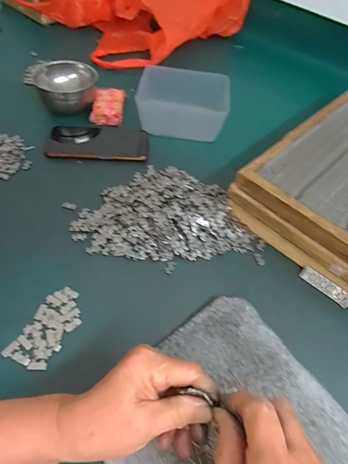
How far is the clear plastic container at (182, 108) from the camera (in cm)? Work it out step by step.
Opposite edges: (134, 102), (230, 102)
Real span ≈ 17.0 cm
Span in pixels = 230 - 134 = 96 px
Focal length ≈ 320 px
Distance = focal length * real span / span in pixels = 320 * 17.0 / 96 = 56.7 cm
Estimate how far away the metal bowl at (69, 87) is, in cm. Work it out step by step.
Opposite edges: (33, 80), (98, 80)
Real span ≈ 11.6 cm
Span in pixels = 98 - 33 = 65 px
Distance = focal length * real span / span in pixels = 320 * 11.6 / 65 = 57.1 cm
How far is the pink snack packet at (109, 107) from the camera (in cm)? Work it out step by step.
Opposite edges: (107, 88), (107, 125)
Real span ≈ 6.9 cm
Span in pixels = 125 - 88 = 37 px
Distance = focal length * real span / span in pixels = 320 * 6.9 / 37 = 59.7 cm
